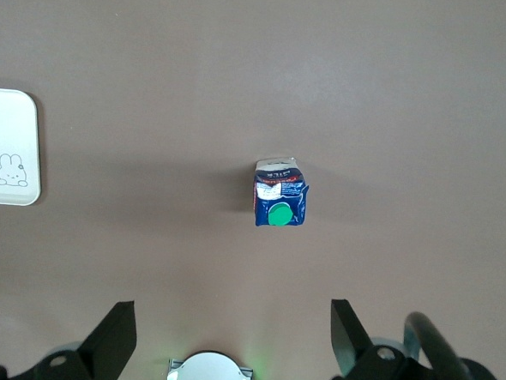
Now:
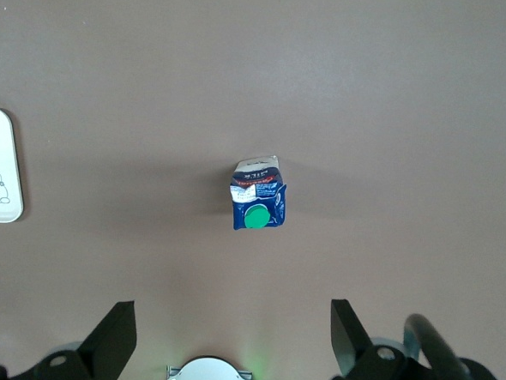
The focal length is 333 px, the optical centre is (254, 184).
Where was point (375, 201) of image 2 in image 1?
[386, 208]
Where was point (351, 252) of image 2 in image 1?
[359, 257]
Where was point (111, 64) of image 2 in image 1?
[140, 57]
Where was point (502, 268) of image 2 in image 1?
[504, 281]
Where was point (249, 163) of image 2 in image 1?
[270, 163]
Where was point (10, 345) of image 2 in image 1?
[15, 328]
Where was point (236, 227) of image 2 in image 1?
[258, 224]
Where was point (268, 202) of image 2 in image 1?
[291, 201]
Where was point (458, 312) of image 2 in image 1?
[459, 322]
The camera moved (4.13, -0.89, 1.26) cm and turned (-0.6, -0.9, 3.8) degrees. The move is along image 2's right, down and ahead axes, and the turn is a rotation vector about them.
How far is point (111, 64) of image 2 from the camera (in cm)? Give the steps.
Same point in image 1: (140, 57)
Lens distortion: small
Corrected for the turn = (140, 57) rotated by (0.6, 0.9, -3.8) degrees = (137, 61)
Disparity in x = 137 − 111 = 26 px
Pixels from centre = 137 − 254 = -117 px
Depth = (focal length × move right − pixels from centre × move ahead) ÷ disparity = (333 × 4.13 − (-117) × 1.26) ÷ 26 = (1375.29 − (-147.42)) ÷ 26 = 1522.71 ÷ 26 = 58.6 cm
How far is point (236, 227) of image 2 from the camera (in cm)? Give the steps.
Same point in image 1: (258, 224)
Lens distortion: small
Corrected for the turn = (258, 224) rotated by (0.6, 0.9, -3.8) degrees = (266, 220)
Disparity in x = 266 − 236 = 30 px
Pixels from centre = 266 − 254 = 12 px
Depth = (focal length × move right − pixels from centre × move ahead) ÷ disparity = (333 × 4.13 − 12 × 1.26) ÷ 30 = (1375.29 − 15.12) ÷ 30 = 1360.17 ÷ 30 = 45.3 cm
